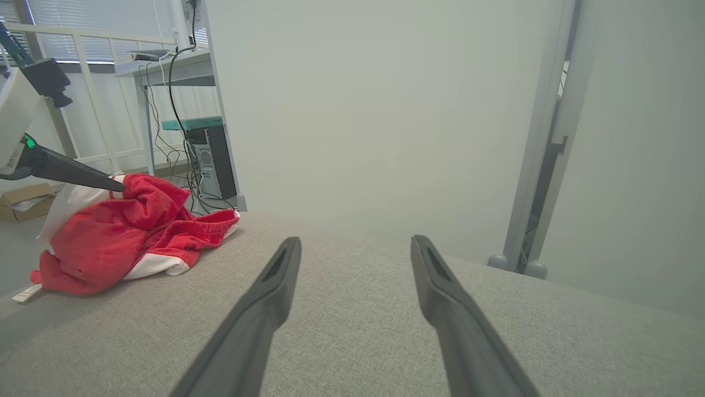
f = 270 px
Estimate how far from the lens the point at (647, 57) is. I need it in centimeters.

About 38.7cm.

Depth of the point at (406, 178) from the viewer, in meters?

About 0.663m.

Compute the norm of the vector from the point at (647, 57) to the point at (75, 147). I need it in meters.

About 2.804m.

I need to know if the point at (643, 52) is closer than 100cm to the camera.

Yes.

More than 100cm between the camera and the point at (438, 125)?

No.

